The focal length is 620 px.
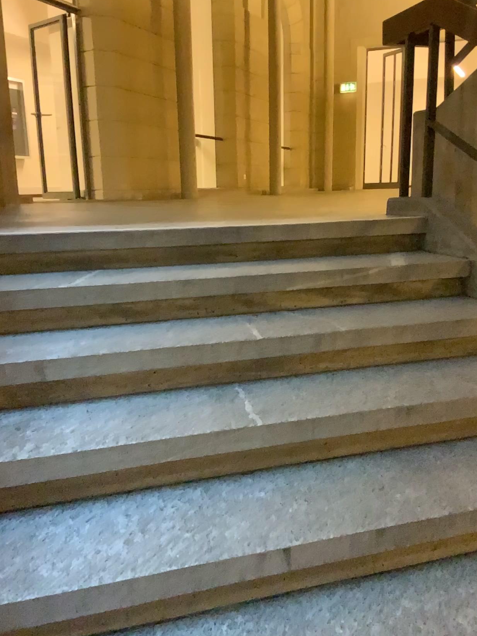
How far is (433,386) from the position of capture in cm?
191

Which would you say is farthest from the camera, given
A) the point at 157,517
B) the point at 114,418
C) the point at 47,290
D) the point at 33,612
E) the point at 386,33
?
the point at 386,33

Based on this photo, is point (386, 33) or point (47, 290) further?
point (386, 33)

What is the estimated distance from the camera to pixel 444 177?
293 centimetres

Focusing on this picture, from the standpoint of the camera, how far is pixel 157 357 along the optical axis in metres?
1.88

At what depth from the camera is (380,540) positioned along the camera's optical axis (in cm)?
144

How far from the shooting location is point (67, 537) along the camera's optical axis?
140 cm

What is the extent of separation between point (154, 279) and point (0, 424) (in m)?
0.74

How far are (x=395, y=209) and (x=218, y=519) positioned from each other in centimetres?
190

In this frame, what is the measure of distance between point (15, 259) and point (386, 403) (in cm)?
144

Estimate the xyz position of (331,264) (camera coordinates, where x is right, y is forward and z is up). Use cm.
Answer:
(37, 242, 21)

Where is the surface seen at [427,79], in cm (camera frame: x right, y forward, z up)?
(93, 302, 117)

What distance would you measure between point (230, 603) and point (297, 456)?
1.53 ft

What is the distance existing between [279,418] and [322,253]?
3.74ft

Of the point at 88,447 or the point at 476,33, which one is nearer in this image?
the point at 88,447

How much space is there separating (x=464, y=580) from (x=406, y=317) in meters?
0.95

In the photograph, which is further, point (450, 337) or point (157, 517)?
point (450, 337)

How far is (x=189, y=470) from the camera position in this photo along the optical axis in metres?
1.66

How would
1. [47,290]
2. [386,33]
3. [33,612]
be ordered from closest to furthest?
[33,612]
[47,290]
[386,33]

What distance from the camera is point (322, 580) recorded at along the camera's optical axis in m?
1.45

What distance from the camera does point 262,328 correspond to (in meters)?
2.02

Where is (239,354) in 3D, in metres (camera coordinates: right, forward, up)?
(0.00, 1.96, -0.12)

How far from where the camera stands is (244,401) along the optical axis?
181 centimetres
